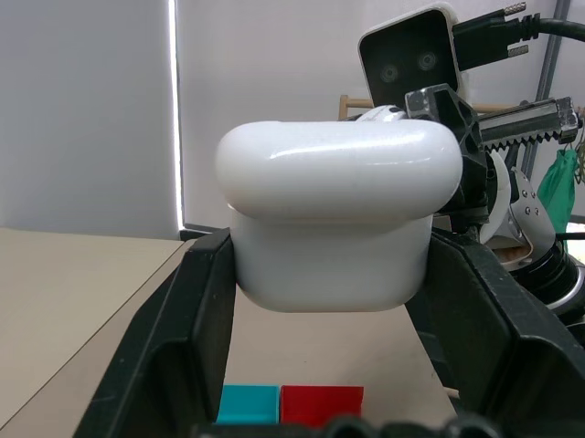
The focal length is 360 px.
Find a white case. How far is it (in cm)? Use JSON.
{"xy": [338, 220], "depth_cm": 7.8}
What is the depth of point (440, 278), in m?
0.09
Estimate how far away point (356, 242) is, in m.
0.09
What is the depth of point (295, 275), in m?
0.09
